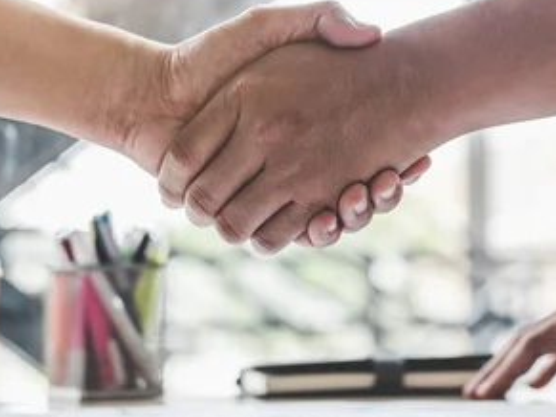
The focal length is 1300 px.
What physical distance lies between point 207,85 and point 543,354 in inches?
17.4

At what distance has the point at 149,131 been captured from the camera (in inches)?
55.7

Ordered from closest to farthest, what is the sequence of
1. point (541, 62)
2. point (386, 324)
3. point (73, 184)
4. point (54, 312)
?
1. point (541, 62)
2. point (54, 312)
3. point (73, 184)
4. point (386, 324)

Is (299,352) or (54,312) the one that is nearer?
(54,312)

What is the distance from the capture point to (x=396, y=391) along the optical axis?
1.24m

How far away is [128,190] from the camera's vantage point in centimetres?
381

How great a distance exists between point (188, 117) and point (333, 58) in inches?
7.6

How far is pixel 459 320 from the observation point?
4.72 m

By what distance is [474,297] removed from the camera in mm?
4733

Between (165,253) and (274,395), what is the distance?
195 mm

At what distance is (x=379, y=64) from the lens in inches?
48.5

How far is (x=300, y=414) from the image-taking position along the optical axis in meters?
0.99

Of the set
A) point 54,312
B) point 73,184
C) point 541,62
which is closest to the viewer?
point 541,62

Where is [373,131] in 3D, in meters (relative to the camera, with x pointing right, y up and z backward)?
(0.09, 0.08, -1.27)

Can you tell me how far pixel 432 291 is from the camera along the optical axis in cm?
483

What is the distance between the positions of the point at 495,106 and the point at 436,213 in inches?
157

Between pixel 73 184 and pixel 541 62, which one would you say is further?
pixel 73 184

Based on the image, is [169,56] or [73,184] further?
[73,184]

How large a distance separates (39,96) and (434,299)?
357cm

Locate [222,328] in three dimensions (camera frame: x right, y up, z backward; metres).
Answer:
(-0.20, -0.42, -4.62)

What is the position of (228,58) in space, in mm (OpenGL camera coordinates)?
(-52, 157, -1358)

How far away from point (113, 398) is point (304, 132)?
0.32 metres

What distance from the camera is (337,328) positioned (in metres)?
4.77
